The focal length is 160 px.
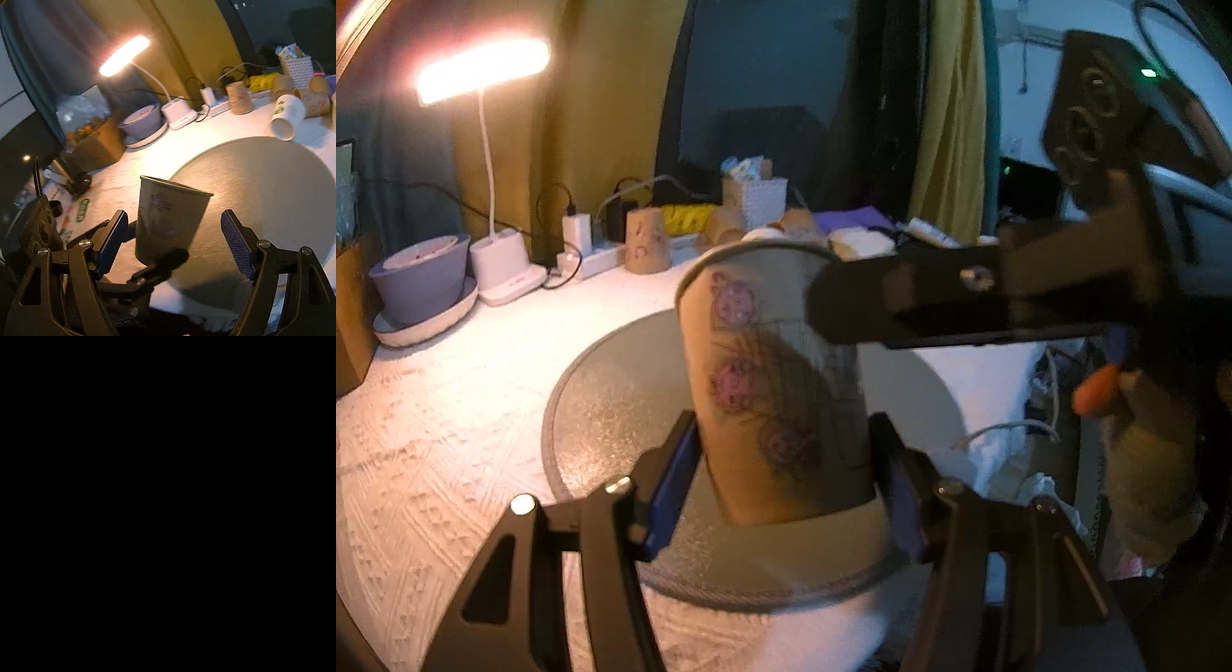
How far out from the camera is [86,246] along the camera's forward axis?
68 millimetres

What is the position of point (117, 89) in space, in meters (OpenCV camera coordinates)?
(-0.211, -0.323, 0.576)

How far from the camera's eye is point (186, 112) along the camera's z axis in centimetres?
53.6

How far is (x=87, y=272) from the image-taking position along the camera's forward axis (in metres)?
0.051

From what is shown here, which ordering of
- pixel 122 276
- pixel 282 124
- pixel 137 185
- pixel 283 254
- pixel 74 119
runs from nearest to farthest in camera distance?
pixel 283 254 < pixel 122 276 < pixel 282 124 < pixel 137 185 < pixel 74 119

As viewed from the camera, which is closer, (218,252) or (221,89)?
(218,252)

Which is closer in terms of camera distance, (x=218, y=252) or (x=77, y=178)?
(x=218, y=252)

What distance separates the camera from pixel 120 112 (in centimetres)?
60.9

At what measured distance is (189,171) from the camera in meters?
0.324

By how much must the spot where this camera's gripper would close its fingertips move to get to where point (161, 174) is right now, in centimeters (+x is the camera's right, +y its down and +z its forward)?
(-2.2, -2.2, 24.0)

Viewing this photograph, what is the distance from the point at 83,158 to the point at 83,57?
16.71 inches

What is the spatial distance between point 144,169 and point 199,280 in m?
0.311

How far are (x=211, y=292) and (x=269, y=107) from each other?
46.2 centimetres

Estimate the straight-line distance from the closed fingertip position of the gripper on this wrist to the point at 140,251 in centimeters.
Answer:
5.0

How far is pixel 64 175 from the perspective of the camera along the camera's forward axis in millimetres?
484

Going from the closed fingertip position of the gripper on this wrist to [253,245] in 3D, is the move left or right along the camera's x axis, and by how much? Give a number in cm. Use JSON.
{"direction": "right", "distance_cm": 3.8}

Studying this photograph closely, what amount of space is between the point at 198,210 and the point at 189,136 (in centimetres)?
35.2

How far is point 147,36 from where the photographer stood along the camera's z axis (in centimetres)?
36.6

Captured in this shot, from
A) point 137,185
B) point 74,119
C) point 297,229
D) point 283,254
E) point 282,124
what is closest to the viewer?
point 283,254

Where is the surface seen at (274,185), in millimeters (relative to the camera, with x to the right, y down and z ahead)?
(159, 26, 199)

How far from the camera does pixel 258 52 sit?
40.9 centimetres

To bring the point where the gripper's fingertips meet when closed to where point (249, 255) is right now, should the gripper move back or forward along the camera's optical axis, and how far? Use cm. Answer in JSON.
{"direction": "back", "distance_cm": 6.5}

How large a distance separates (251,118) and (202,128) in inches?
5.77

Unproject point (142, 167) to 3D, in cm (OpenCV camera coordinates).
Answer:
(-7.0, -0.1, 43.2)

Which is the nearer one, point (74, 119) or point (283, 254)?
point (283, 254)

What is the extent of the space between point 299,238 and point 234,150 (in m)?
0.216

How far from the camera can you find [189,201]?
11.9 centimetres
